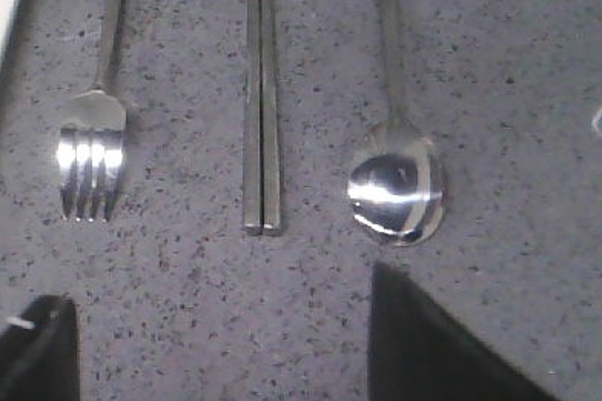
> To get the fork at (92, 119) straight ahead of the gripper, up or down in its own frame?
down
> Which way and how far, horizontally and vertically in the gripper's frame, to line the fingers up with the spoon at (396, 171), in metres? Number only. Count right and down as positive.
[0.067, 0.043]
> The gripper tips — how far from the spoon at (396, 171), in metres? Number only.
0.189
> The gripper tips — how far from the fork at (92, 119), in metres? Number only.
0.191
